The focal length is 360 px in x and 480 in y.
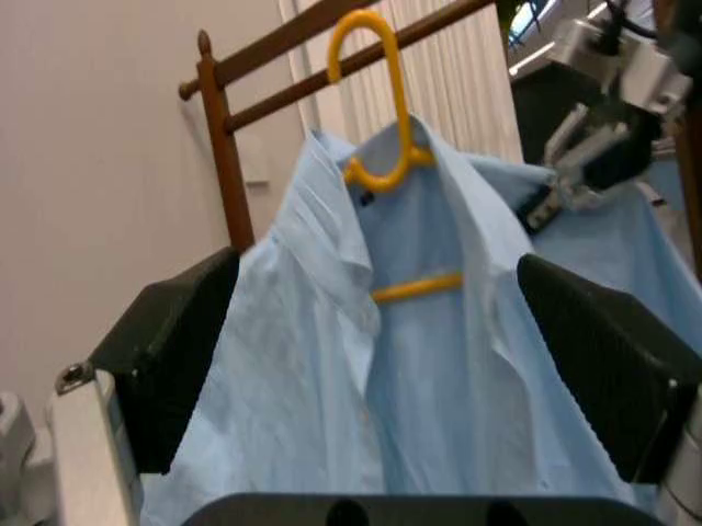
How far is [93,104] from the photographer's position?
23.74 inches

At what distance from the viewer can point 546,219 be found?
322 millimetres

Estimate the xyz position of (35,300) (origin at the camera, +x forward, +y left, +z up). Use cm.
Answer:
(50.0, 44.4, -4.0)

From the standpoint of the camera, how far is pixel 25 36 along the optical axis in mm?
538

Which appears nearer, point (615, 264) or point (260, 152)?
point (615, 264)

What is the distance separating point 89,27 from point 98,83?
7.6cm

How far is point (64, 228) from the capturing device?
54.2 cm

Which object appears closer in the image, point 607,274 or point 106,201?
point 607,274

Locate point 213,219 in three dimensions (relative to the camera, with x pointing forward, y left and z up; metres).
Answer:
(0.782, 0.298, 0.073)

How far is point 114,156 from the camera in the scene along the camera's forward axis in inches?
24.43

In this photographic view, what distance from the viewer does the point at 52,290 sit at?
0.518 m

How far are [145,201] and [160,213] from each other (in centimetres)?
3.1

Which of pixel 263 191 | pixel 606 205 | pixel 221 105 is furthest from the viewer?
pixel 263 191

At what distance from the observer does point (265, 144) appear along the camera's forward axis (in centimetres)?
101.6

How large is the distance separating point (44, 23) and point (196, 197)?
309 mm

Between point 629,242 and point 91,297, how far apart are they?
699 mm

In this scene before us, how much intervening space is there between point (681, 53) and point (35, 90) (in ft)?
2.529

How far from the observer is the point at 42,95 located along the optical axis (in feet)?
1.782

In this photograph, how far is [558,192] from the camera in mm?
305

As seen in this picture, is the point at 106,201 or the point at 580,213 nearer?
the point at 580,213

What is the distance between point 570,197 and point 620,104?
0.199ft

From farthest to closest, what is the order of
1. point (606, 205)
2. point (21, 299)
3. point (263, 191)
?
point (263, 191) > point (21, 299) > point (606, 205)

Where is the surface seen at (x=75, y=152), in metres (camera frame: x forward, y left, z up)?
(0.570, 0.442, 0.134)
